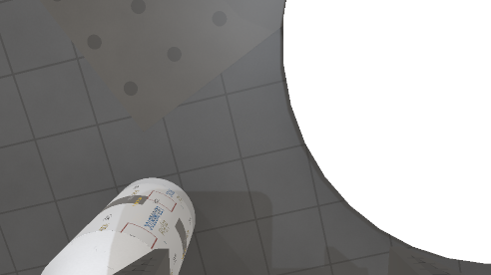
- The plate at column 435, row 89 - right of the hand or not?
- Yes.
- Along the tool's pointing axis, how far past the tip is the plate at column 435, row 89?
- About 14.9 cm.
